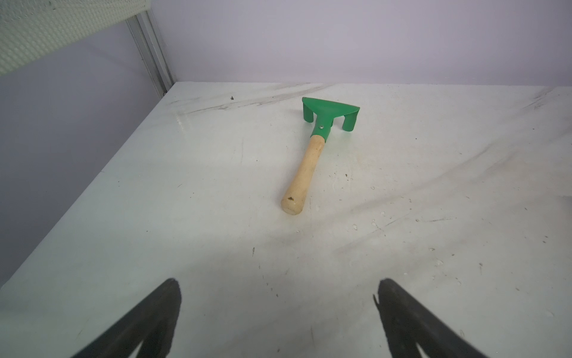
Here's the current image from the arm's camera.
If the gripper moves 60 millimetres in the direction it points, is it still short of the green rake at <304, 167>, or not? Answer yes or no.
Yes
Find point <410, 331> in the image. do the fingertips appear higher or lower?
Higher
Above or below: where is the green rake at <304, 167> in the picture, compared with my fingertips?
Above
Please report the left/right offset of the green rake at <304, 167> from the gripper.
Right 0.023 metres
